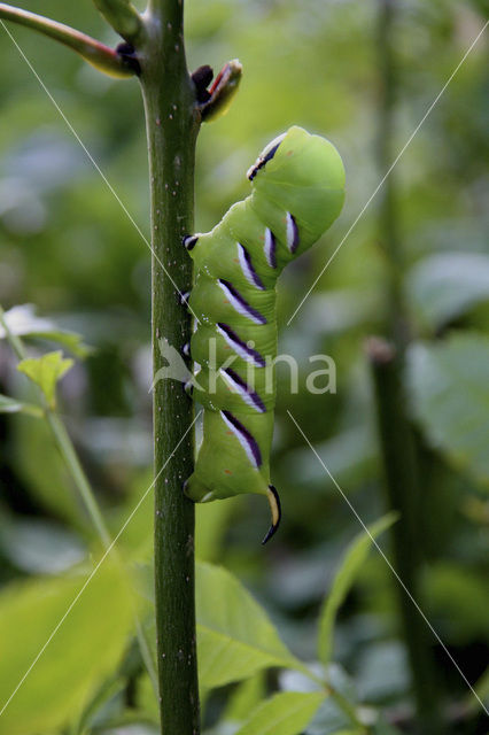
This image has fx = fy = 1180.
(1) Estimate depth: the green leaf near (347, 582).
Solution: approx. 226 millimeters
